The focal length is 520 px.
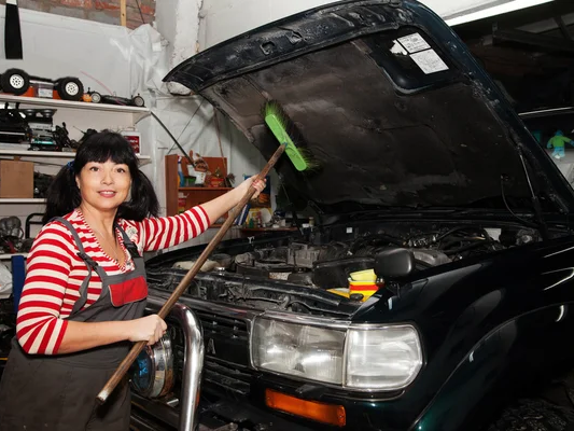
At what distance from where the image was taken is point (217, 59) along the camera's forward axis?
94.4 inches

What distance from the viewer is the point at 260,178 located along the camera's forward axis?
2.25 meters

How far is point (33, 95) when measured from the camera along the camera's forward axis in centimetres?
491

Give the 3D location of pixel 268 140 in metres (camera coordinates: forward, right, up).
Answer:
(2.92, -0.10, 0.42)

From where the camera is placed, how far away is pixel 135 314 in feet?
5.89

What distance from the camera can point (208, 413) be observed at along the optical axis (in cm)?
178

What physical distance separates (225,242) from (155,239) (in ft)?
3.38

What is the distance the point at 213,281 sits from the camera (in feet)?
6.99

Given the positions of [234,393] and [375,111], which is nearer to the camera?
[234,393]

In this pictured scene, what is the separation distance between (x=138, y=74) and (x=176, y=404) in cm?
473

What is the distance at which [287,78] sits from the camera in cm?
245

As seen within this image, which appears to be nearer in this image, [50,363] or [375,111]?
[50,363]

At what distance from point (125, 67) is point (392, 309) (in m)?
5.27

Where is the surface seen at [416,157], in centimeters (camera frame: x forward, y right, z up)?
(253, 63, 28)

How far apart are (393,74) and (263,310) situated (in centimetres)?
111

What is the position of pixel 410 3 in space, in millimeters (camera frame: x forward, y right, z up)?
(1671, 399, 682)

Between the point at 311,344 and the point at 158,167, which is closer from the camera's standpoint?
the point at 311,344

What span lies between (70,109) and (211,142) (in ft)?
5.26

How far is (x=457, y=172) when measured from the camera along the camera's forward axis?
2464 mm

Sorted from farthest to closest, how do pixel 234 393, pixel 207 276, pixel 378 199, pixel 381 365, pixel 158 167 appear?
pixel 158 167 → pixel 378 199 → pixel 207 276 → pixel 234 393 → pixel 381 365

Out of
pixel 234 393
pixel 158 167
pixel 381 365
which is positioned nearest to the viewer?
pixel 381 365

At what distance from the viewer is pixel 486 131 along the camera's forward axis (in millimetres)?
2060

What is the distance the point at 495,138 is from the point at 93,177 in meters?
1.52
